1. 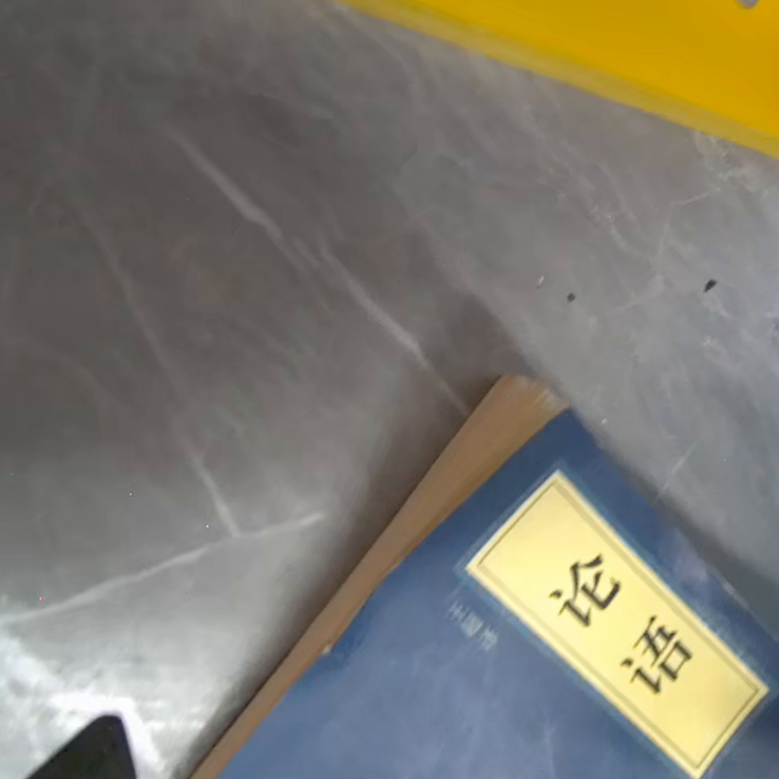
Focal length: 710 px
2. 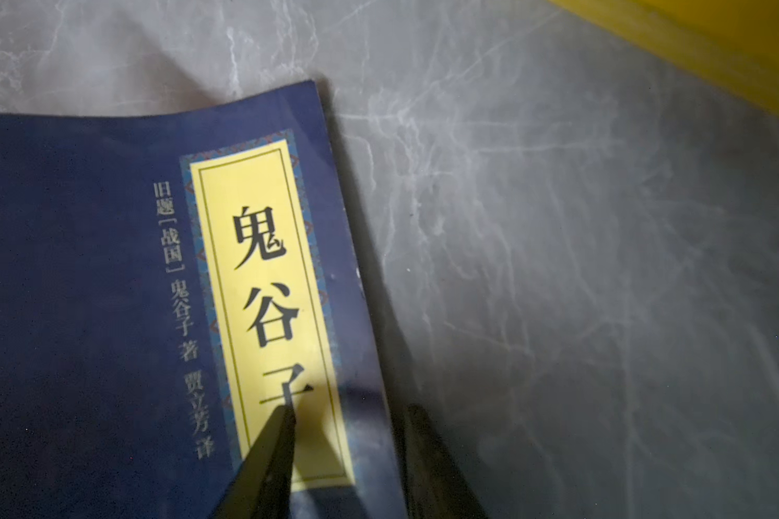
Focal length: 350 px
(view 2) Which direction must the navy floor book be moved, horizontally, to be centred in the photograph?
right
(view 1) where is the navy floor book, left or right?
right
